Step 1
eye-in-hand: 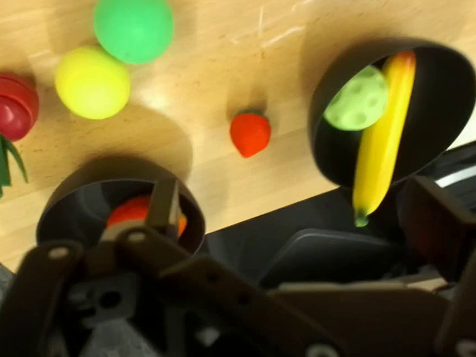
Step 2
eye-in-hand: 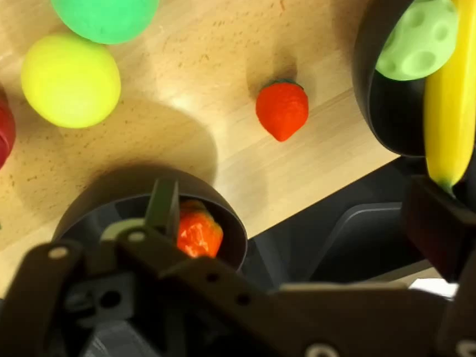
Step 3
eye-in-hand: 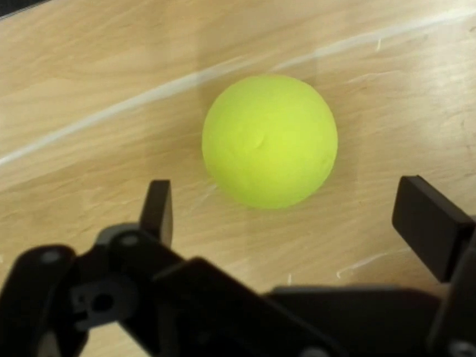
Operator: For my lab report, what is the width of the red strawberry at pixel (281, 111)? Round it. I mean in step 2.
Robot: approximately 4 cm
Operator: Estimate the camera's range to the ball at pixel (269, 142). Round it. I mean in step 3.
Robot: approximately 16 cm
